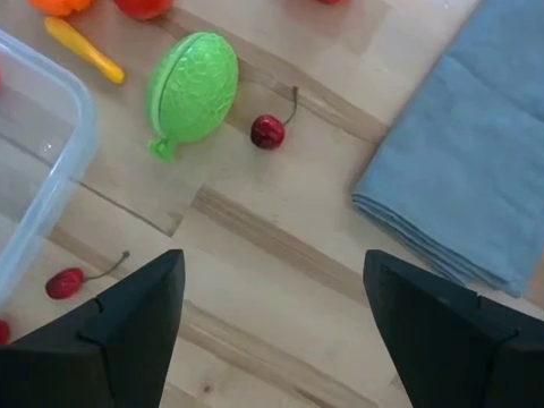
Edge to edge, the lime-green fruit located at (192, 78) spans 5.4 cm.
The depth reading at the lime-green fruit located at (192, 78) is 21.4 cm.
